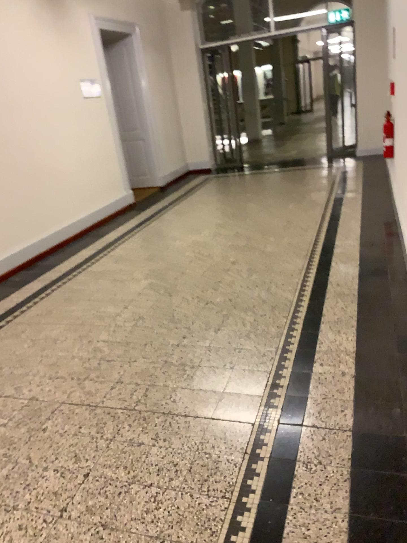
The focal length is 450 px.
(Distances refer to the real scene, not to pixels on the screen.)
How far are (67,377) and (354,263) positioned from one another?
2292 mm

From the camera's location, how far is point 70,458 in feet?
6.36

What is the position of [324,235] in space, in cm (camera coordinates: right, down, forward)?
(112, -28, 420)

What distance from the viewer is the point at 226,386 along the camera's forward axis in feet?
7.47

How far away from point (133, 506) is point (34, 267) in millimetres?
3297

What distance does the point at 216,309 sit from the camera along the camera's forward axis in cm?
310

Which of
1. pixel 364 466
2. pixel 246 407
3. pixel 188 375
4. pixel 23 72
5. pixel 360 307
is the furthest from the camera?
pixel 23 72

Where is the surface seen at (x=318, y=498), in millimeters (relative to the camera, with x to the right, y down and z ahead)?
(402, 810, 1582)

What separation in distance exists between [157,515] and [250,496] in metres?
0.34

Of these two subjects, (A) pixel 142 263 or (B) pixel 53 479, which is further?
(A) pixel 142 263

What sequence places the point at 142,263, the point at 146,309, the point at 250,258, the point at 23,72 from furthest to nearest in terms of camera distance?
the point at 23,72 > the point at 142,263 > the point at 250,258 > the point at 146,309

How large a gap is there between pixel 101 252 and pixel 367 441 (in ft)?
11.4

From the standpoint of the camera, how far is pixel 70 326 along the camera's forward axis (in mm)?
3152

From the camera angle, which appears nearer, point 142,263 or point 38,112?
point 142,263

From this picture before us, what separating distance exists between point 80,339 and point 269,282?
1.42 m

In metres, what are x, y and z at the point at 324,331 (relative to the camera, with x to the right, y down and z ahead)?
(0.71, 0.38, 2.66)

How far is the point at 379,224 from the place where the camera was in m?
4.25

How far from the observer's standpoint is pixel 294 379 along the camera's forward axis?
2277 mm

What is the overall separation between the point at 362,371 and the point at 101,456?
1.28 metres

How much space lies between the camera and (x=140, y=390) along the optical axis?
7.64 feet

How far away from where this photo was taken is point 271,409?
207 centimetres

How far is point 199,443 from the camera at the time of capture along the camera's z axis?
1.92 meters
